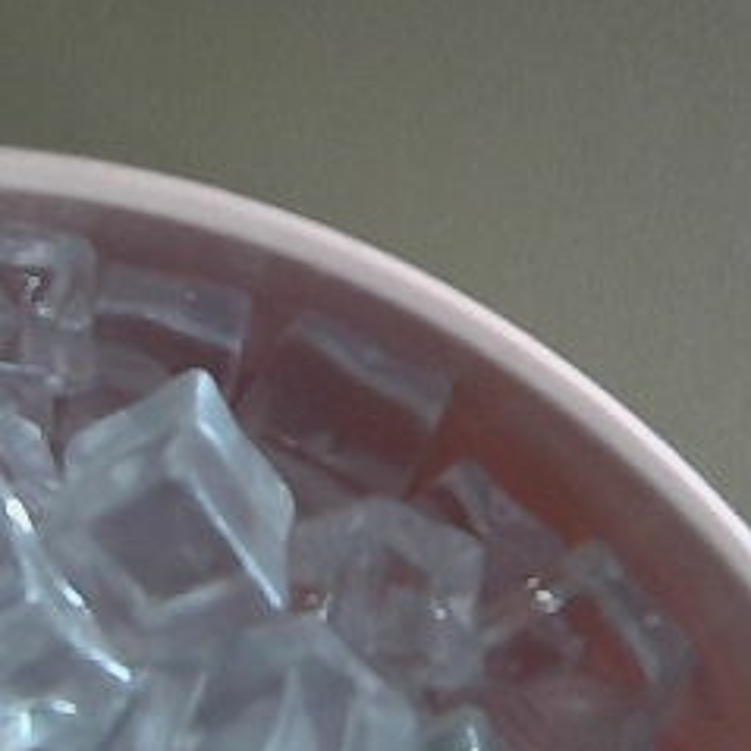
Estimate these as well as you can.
true width of the ice at [171, 523] (cm) ... 2.6
